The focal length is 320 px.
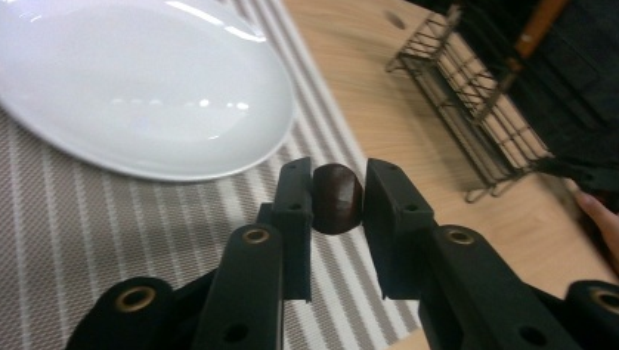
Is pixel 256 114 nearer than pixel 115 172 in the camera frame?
No

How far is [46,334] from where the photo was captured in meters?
0.136

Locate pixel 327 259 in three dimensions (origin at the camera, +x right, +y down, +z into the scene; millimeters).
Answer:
(13, 60, 227)

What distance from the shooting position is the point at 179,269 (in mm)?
175

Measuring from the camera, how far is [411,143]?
364mm

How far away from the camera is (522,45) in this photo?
29.1 centimetres

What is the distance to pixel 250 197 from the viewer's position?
222mm

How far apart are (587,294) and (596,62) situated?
1.495 metres

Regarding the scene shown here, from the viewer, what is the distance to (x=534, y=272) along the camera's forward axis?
350 mm

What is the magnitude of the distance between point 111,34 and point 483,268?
27.7 cm

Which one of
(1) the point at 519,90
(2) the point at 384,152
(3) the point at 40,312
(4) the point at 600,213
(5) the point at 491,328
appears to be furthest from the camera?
(1) the point at 519,90

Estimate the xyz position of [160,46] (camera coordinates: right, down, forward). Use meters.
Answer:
(-0.118, -0.102, 0.251)

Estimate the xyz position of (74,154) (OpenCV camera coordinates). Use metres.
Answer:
(-0.120, -0.011, 0.161)

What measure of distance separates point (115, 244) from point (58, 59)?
0.429ft

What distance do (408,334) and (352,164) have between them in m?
0.144

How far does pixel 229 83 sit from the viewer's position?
0.268 meters

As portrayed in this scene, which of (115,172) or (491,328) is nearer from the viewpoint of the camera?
(491,328)

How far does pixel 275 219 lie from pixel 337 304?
0.157 meters

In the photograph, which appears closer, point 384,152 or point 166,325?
point 166,325

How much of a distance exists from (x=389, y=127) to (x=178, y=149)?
0.771 ft

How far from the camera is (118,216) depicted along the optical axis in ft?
0.571

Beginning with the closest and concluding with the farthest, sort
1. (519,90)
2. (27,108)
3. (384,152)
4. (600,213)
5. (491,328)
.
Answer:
(491,328), (27,108), (384,152), (600,213), (519,90)

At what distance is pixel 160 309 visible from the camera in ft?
0.177
